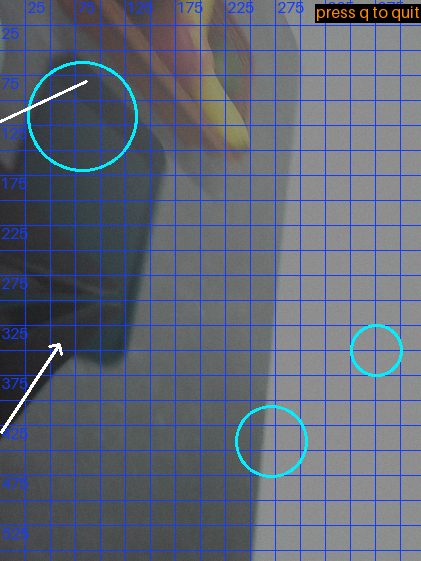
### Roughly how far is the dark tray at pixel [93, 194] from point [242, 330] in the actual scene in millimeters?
335 millimetres

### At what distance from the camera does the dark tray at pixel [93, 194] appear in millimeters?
424 millimetres

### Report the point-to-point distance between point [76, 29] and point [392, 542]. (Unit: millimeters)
705 millimetres

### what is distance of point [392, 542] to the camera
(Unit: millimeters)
555 millimetres

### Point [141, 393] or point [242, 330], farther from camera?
Point [242, 330]

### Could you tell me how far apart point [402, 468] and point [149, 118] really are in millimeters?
562 millimetres

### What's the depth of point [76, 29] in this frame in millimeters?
427 millimetres

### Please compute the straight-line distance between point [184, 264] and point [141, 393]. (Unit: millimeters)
172 millimetres

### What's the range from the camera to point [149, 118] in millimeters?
513 millimetres

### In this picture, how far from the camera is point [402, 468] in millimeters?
582 millimetres

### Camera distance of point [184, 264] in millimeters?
550 millimetres

